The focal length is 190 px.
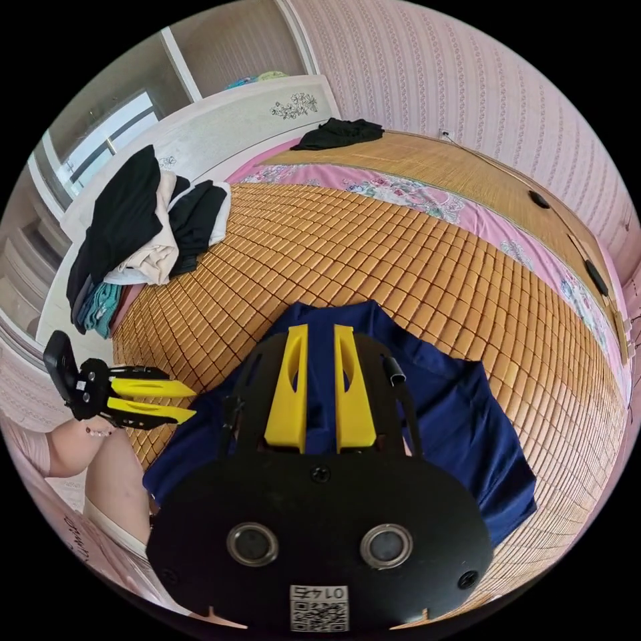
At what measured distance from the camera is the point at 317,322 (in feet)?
0.881

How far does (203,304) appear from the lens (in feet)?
1.154

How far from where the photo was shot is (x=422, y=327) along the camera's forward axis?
0.807 ft

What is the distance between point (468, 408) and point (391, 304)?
18.3 centimetres

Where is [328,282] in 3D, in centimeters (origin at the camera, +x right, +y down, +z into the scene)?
(1.1, -7.5, 31.3)

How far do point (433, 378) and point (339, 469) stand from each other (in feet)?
0.713

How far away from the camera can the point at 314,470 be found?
0.146ft

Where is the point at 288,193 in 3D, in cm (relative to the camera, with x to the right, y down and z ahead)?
(-10.5, -41.3, 49.6)

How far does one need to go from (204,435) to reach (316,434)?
176mm

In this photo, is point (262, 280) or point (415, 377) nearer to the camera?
point (415, 377)

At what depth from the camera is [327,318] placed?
0.880ft

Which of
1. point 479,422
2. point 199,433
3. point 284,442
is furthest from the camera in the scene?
point 199,433

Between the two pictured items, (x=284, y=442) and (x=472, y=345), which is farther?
(x=472, y=345)

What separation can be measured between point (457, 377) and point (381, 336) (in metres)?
0.118

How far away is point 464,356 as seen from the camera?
215 mm

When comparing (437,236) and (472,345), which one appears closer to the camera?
(472,345)

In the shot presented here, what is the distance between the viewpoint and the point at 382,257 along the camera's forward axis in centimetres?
31.5

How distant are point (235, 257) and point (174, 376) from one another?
29.1 cm

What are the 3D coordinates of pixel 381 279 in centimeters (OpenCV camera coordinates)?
(9.9, -7.7, 29.4)

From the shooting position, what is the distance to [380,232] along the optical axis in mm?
346

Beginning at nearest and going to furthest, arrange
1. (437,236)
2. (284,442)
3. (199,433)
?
(284,442)
(199,433)
(437,236)

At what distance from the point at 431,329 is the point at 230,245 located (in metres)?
0.481

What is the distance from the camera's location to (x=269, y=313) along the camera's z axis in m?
0.309
